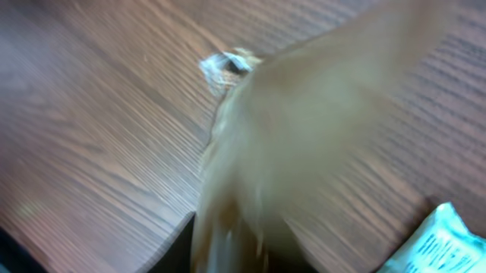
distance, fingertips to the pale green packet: 16 cm
